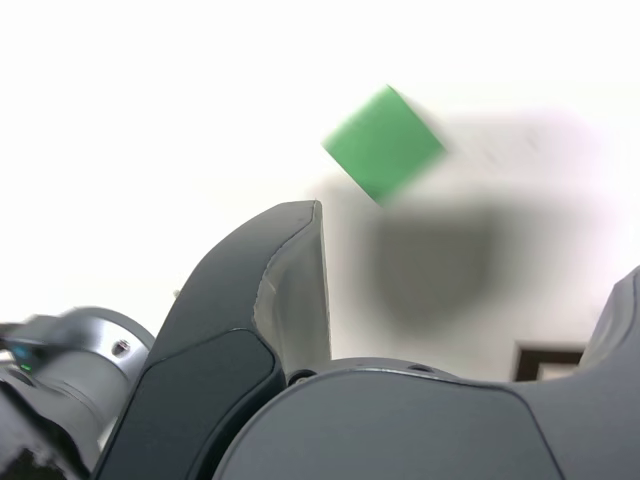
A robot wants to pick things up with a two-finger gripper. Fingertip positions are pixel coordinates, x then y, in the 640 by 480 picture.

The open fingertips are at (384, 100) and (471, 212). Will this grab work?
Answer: No

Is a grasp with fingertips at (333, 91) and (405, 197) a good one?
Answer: Yes

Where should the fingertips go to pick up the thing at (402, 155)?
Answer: [[338, 176], [430, 93]]

